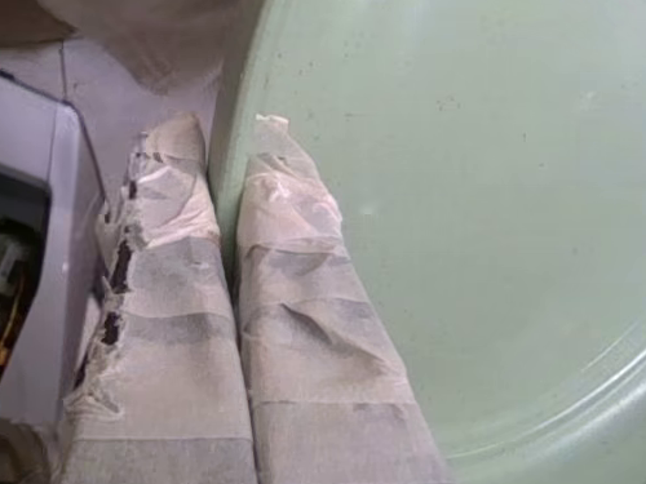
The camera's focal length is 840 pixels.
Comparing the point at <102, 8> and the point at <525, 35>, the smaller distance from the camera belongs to the point at <525, 35>.
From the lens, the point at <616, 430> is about 20.9 centimetres away.
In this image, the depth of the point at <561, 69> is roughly 17.6 centimetres.
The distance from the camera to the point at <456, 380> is 18.9 centimetres.
